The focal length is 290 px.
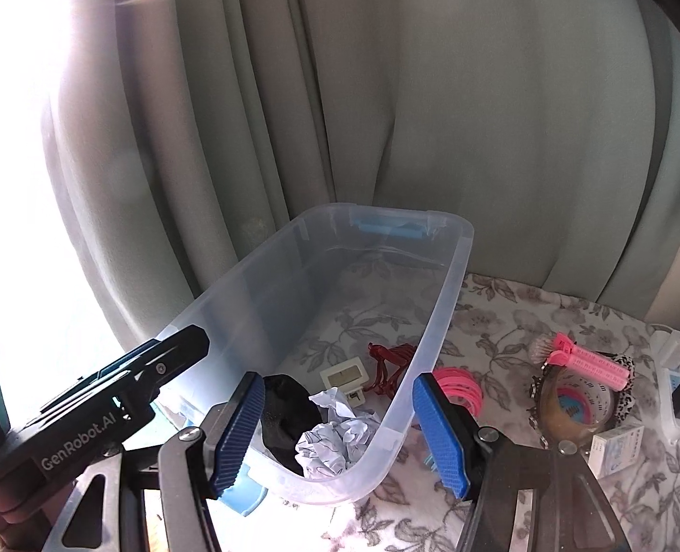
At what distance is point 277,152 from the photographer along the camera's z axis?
0.41m

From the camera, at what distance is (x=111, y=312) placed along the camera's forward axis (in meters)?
0.21

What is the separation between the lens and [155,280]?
0.711ft

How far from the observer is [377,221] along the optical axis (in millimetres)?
346

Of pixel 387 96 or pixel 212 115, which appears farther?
pixel 387 96

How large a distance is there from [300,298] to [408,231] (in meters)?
0.16

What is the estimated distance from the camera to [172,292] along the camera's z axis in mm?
233

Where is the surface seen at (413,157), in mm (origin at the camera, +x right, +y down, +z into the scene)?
(100, -163, 367)

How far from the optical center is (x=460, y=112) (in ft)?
0.95

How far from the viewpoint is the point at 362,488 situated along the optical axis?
0.10m

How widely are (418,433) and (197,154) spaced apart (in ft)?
1.15

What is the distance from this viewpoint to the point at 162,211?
230 millimetres

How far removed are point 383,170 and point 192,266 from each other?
0.961 ft

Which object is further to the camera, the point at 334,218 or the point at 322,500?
the point at 334,218

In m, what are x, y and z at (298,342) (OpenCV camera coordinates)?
(-0.058, 0.093, 0.396)

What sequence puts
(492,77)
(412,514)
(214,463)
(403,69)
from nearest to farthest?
(214,463), (412,514), (492,77), (403,69)

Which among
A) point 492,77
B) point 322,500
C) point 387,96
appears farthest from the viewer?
point 387,96

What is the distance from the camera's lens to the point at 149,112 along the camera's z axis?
0.588 feet

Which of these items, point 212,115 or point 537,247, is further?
point 537,247

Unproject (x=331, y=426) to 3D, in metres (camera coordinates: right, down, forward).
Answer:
(-0.006, 0.119, 0.209)

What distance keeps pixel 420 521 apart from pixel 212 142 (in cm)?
44.6

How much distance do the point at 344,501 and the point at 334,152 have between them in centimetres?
43.1

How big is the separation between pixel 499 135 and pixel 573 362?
0.27 meters
